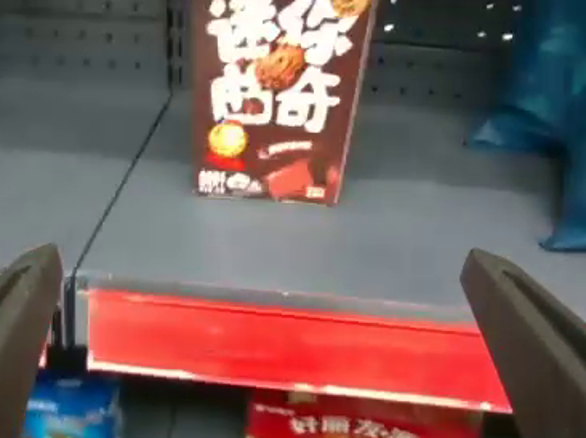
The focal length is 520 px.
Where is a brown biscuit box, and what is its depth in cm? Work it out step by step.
Location: (279, 40)
Edges: (194, 98), (356, 98)
Span in the image = 356 - 194 = 162 px
Physical span ~ 9.0 cm
Depth = focal length * physical span / span in the image = 520 * 9.0 / 162 = 28.9 cm
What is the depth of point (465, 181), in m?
0.369
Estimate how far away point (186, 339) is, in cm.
25.8
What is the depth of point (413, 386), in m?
0.255
